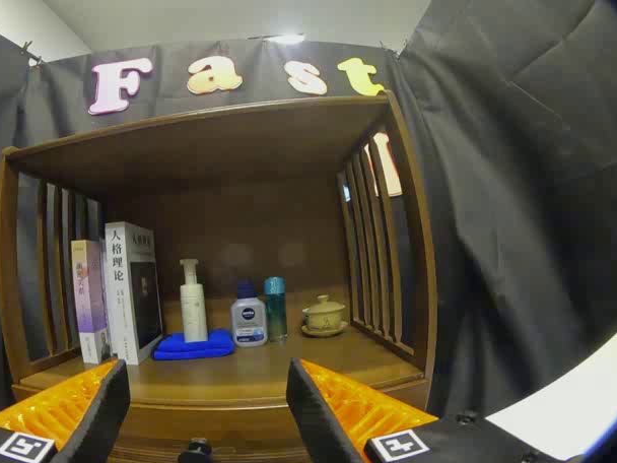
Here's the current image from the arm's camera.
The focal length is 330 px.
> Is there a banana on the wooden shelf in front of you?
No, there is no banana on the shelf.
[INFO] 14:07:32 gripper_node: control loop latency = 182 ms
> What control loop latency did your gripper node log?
182 ms
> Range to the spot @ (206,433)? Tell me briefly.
Around 12 inches.
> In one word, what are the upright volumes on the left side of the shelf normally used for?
Reading
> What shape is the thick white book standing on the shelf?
The white book is a rectangular block.
